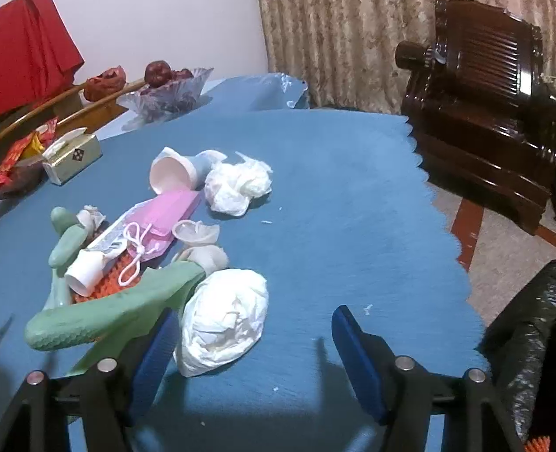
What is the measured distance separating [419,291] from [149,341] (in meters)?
0.161

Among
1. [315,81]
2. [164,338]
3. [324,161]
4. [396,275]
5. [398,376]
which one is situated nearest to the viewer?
[398,376]

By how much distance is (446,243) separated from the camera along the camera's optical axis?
0.190 metres

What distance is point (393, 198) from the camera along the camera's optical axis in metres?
0.239

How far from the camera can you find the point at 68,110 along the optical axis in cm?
100.5

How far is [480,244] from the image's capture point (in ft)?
2.626

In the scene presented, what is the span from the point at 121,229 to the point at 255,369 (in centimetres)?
18.0

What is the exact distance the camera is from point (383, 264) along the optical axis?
0.181 meters

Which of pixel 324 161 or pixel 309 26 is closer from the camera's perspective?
pixel 324 161

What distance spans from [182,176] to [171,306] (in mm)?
171

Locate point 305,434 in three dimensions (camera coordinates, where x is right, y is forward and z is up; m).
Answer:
(0.016, 0.102, -0.101)

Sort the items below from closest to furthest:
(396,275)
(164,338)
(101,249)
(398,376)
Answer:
(398,376)
(164,338)
(396,275)
(101,249)

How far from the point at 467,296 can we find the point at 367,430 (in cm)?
11.3

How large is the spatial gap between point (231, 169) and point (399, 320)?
0.611ft

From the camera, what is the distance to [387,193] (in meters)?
0.246

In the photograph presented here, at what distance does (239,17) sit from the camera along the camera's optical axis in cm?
180.0

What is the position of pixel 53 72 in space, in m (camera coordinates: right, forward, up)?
(-1.000, 0.758, 0.735)

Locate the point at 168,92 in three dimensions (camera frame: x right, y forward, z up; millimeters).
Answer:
(-240, 519, 307)

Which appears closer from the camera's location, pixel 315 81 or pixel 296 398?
pixel 296 398

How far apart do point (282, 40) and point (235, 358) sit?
2572 millimetres

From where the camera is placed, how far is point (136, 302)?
0.106 m

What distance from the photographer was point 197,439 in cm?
10.1

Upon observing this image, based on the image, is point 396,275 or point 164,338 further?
point 396,275
